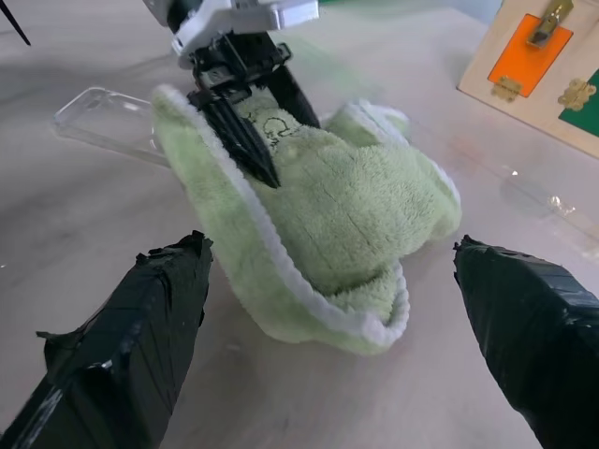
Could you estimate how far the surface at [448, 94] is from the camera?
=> 16.6 inches
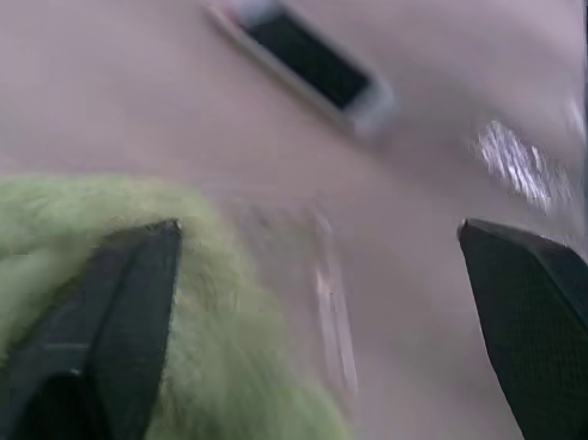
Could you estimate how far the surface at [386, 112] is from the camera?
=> 10.6 inches
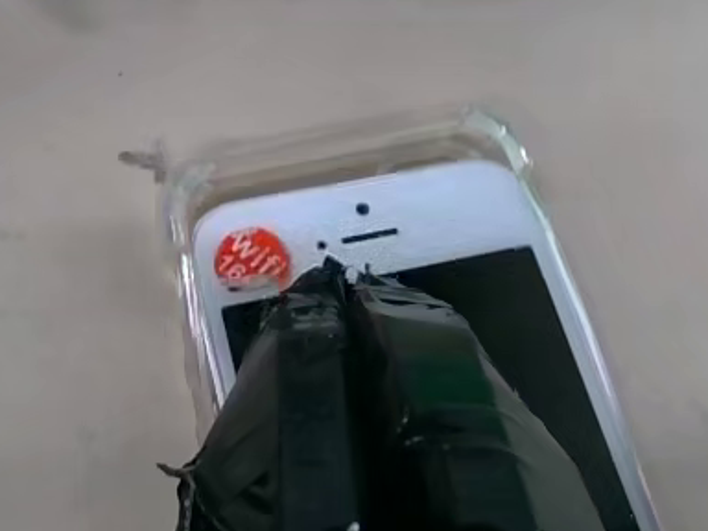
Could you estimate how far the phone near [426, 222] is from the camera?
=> 4.6 inches
